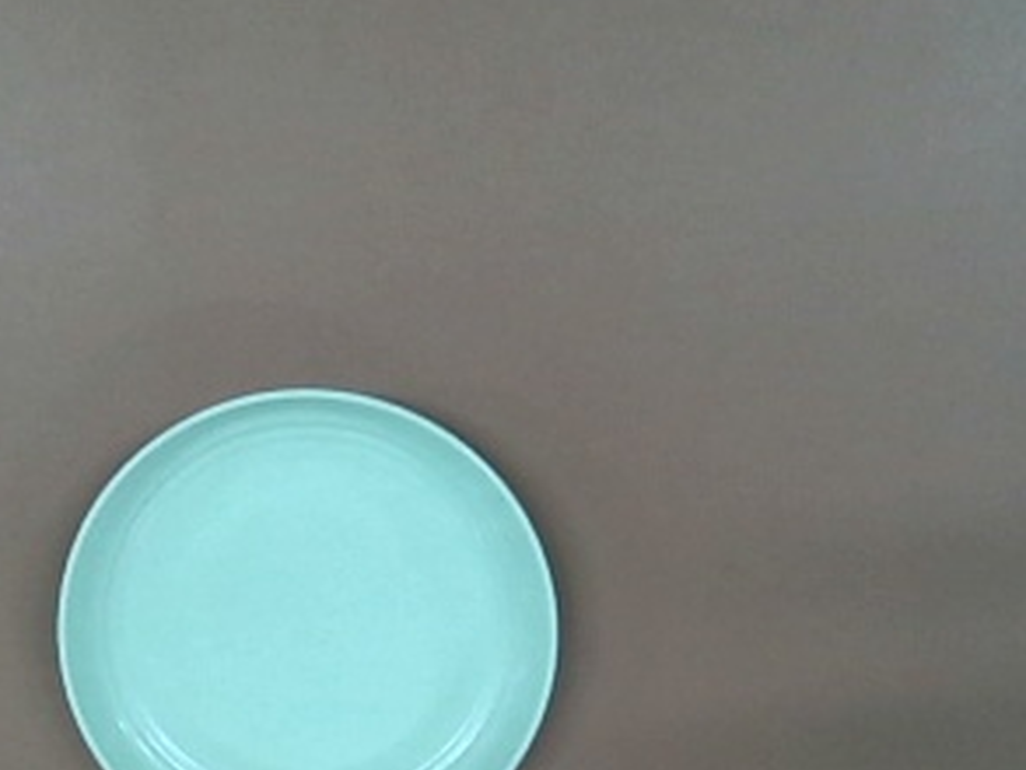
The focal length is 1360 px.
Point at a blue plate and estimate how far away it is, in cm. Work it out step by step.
Location: (309, 593)
Edges: (61, 631), (555, 631)
Size in pixels = 555 - 61 = 494 px
Physical size ≈ 19.7 cm
Distance from the camera = focal length * physical size / size in pixels = 1360 * 19.7 / 494 = 54.2 cm
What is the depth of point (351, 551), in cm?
55.1
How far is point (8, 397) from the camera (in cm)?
54.7
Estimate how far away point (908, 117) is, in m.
0.52
